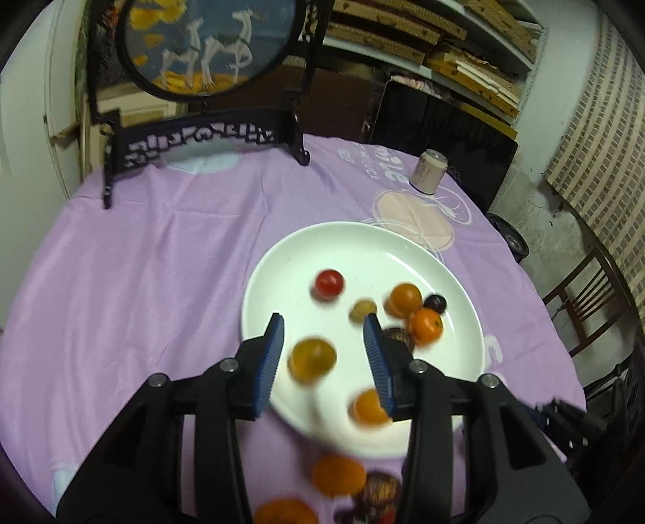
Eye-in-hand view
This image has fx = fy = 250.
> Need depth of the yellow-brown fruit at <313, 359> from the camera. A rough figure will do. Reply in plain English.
Seen from the camera, the yellow-brown fruit at <313, 359> lies at a depth of 176 mm.
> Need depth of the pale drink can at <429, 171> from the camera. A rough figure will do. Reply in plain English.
Seen from the camera, the pale drink can at <429, 171> lies at a depth of 469 mm.
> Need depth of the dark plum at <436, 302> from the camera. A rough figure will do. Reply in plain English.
Seen from the camera, the dark plum at <436, 302> lies at a depth of 252 mm.
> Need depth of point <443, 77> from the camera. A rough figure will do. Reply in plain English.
Seen from the camera, point <443, 77> lies at a depth of 921 mm.
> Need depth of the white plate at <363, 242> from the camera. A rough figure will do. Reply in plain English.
Seen from the camera, the white plate at <363, 242> lies at a depth of 306 mm.
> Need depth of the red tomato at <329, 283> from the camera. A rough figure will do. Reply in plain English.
Seen from the camera, the red tomato at <329, 283> lies at a depth of 235 mm.
